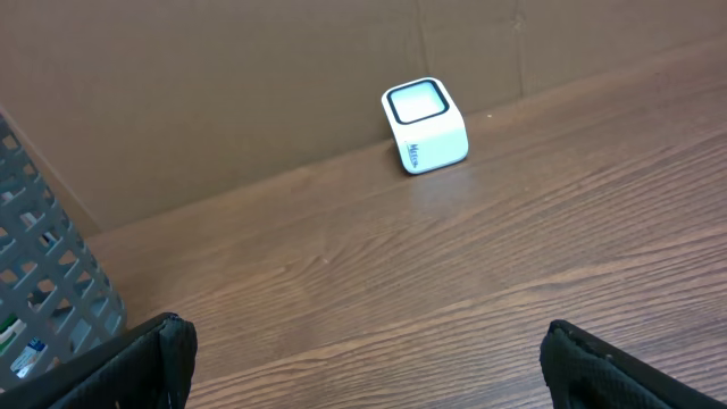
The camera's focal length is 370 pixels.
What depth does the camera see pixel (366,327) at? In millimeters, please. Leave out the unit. 310
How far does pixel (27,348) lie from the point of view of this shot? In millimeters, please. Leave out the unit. 245
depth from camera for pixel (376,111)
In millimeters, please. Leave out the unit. 609
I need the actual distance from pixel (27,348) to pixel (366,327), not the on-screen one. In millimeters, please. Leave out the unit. 236
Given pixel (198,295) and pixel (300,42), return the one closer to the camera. pixel (198,295)
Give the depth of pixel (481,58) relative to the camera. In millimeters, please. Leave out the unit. 579
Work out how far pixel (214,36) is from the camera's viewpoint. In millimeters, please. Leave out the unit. 532
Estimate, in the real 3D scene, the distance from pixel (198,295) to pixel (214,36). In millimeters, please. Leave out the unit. 368
